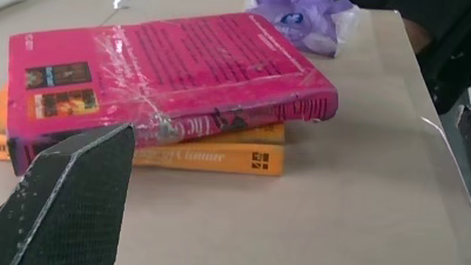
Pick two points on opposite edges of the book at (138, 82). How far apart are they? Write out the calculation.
Actual span ≈ 22.6 cm
Opposite edges: (8, 106), (300, 54)
Span in pixels = √((300 − 8)² + (106 − 54)²) = 297 px
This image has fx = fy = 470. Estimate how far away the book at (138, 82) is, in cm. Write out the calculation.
Depth = focal length × actual span ÷ span in pixels = 470 × 22.6 ÷ 297 = 35.8 cm
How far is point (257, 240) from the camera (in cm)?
28.3
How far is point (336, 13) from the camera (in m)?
0.516
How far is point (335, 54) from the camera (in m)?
0.521
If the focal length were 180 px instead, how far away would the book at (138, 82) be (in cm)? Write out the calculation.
Depth = focal length × actual span ÷ span in pixels = 180 × 22.6 ÷ 297 = 13.7 cm
